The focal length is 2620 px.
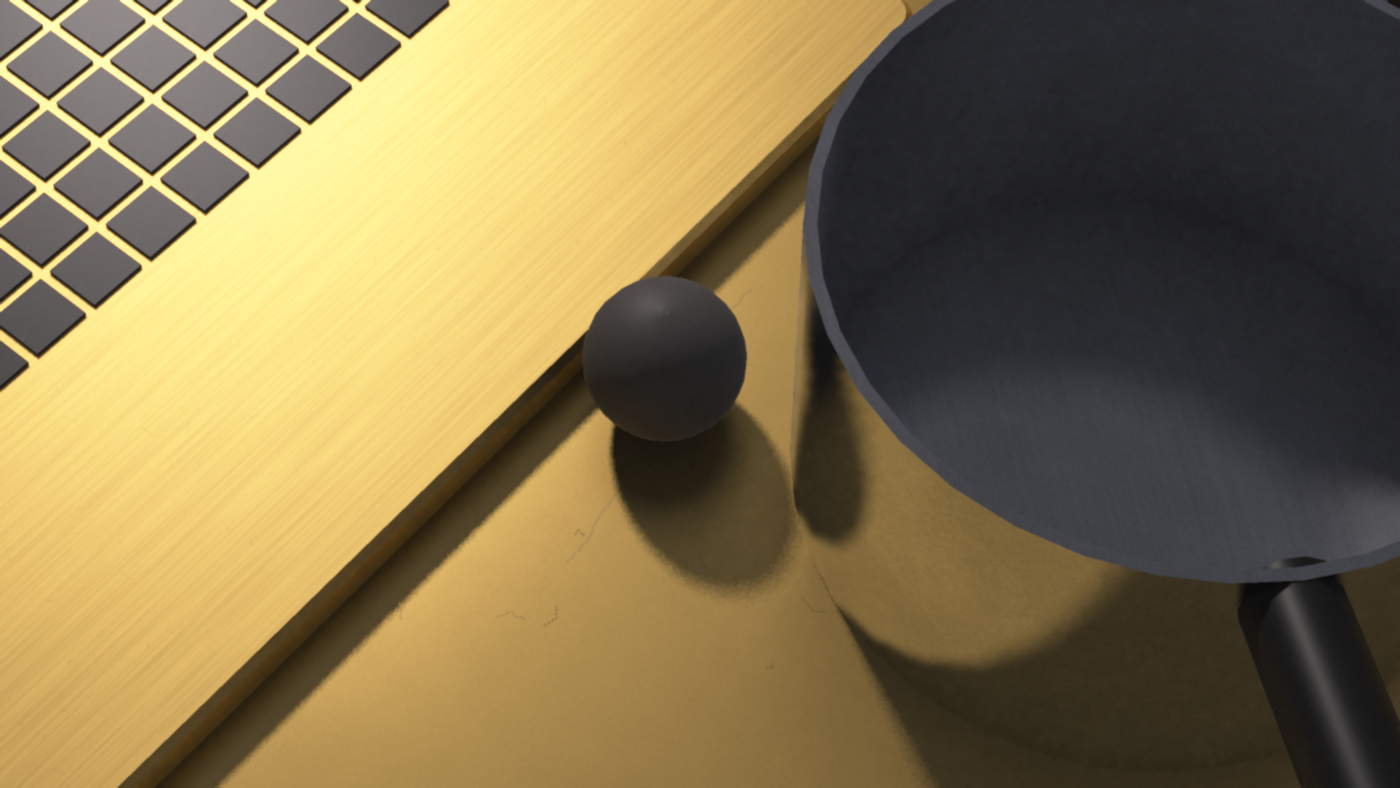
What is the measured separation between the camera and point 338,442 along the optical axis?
62.7 centimetres

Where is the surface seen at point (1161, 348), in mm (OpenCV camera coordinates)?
(116, -11, 658)

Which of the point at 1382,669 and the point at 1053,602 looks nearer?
the point at 1053,602

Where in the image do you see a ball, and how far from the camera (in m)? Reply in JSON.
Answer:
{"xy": [664, 358], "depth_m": 0.613}

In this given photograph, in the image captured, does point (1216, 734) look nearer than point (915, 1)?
Yes

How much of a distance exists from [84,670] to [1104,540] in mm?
241

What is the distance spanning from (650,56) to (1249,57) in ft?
0.52

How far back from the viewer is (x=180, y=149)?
0.67 metres

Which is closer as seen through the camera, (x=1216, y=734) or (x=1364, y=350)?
(x=1216, y=734)

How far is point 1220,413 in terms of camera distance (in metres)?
0.65

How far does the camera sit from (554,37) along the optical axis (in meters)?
0.70

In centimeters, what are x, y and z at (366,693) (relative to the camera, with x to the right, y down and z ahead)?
(-7.7, 6.9, 60.4)

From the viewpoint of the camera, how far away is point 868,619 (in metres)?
0.61

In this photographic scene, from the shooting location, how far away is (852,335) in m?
0.66

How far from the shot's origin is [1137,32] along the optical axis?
63.1 centimetres

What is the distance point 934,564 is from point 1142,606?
1.92 inches

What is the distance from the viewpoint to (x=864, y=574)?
59.3 cm
